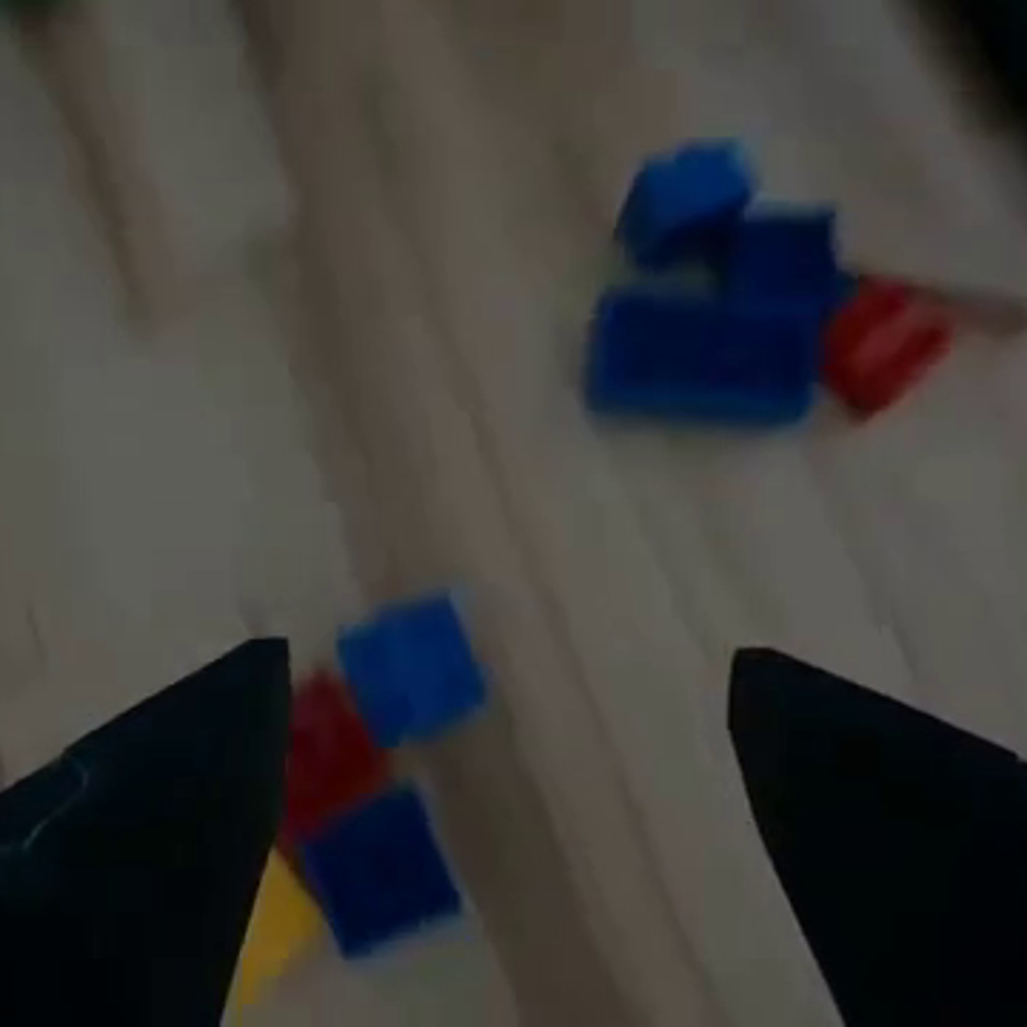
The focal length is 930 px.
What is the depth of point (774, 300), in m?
0.278
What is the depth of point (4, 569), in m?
0.264
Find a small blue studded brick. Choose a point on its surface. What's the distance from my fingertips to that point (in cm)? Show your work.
Where the fingertips would meet: pixel (521, 676), depth ≈ 10.9 cm
Small blue studded brick: pixel (694, 184), depth ≈ 27.5 cm
Forward = object depth − fingertip depth = 27.5 − 10.9 = 16.6 cm
Right of the fingertips ≈ 6.8 cm
Down from the fingertips ≈ -11.8 cm
Total distance = √(forward² + right² + down²) = √(16.6² + 6.8² + (-11.8)²) = 21.5 cm
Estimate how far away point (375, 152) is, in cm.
30.8
